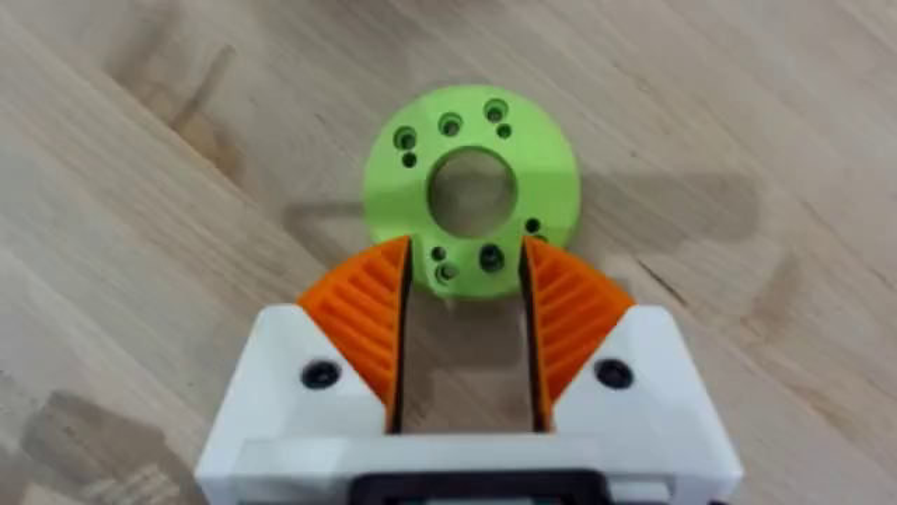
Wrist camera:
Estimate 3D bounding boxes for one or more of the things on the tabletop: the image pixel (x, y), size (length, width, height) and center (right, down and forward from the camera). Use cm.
- green plastic disc: [444, 122], [8.3, 8.3, 2.0], [1.0, -2.7, 21.8] cm

